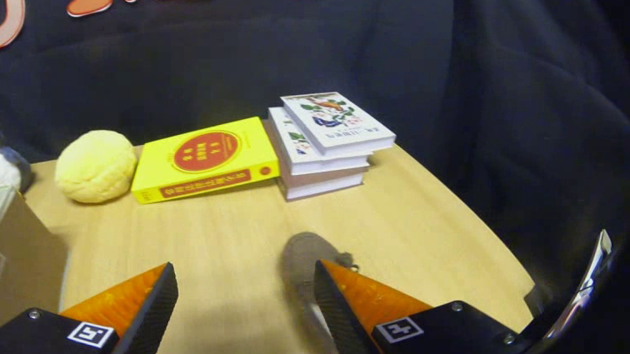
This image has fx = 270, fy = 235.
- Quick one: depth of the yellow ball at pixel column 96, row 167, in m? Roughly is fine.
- I'd estimate 0.35 m.
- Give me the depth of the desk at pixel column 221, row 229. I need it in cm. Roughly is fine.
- Roughly 40 cm.
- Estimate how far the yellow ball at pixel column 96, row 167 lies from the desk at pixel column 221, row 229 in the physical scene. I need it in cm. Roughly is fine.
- I'd say 25 cm.
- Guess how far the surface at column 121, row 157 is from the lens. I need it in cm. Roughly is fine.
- It's roughly 39 cm from the lens.
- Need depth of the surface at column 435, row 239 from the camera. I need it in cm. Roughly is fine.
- I'd say 42 cm.
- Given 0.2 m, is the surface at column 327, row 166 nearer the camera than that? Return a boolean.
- False
